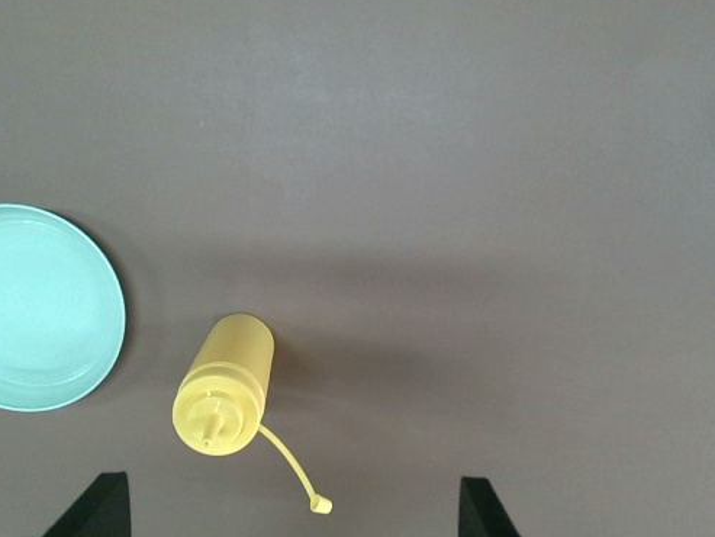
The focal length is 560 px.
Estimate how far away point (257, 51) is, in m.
0.50
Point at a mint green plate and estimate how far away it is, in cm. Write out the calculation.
Pixel: (16, 299)
Opposite edges: (16, 205), (16, 410)
Apparent size = 410 - 205 = 205 px
True size ≈ 20.0 cm
Depth = focal length * true size / apparent size = 560 * 20.0 / 205 = 54.6 cm
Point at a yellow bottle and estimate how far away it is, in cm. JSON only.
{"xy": [219, 405], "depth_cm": 38.1}
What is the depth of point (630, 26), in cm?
49.6
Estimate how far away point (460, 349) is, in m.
0.56
